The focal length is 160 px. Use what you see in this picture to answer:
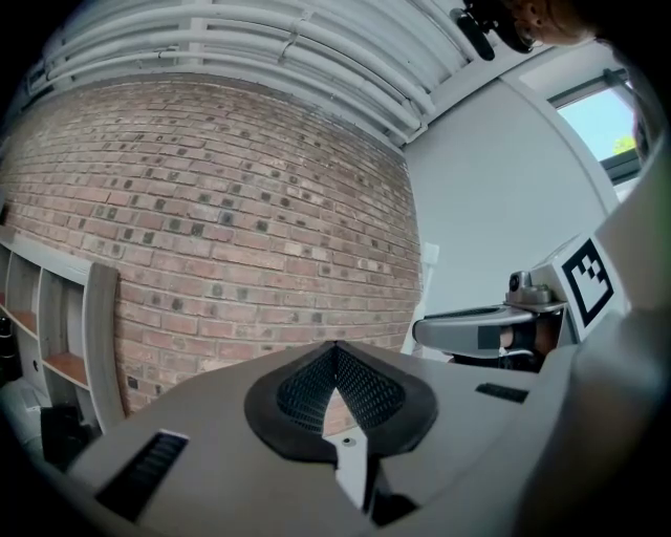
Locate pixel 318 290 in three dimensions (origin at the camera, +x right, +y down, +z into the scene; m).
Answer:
(-0.062, 0.085, 0.570)

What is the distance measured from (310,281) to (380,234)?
451 mm

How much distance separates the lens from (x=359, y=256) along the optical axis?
0.694m

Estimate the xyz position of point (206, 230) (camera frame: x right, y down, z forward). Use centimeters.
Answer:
(-40.7, -11.5, 41.2)

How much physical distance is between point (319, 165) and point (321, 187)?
5.29 inches

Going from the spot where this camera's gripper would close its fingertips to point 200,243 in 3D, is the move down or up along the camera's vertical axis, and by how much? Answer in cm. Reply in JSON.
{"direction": "up", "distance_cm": 12.4}

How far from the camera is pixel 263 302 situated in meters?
0.469

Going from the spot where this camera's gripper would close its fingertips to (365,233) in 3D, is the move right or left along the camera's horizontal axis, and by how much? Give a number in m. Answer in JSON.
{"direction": "right", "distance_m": 0.136}

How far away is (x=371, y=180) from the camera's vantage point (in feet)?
2.804

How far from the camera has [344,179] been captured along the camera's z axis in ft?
2.441

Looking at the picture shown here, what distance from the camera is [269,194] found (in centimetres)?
53.8

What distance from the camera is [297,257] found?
1.811 ft

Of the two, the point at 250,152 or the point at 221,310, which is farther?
the point at 250,152

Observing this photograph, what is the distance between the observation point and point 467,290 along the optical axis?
71.4cm

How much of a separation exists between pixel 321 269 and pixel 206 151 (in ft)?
2.159

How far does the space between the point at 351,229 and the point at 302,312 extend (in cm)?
41.5

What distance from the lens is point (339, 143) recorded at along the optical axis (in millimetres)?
791

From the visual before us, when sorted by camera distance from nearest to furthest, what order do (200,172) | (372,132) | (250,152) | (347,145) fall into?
(200,172), (250,152), (347,145), (372,132)

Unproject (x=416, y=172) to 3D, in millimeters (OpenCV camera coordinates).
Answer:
(657, -762, 1087)

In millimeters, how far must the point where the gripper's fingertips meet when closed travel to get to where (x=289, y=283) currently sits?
444

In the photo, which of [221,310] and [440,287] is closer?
[221,310]

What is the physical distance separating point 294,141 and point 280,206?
0.392 m

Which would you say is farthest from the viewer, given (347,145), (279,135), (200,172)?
(347,145)

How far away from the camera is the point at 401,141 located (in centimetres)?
117.6

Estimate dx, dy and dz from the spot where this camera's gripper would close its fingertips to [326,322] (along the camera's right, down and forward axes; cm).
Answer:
(-4.0, 15.2, 45.3)

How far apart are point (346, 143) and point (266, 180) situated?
24.03 inches

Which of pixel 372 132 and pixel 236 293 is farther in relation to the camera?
pixel 372 132
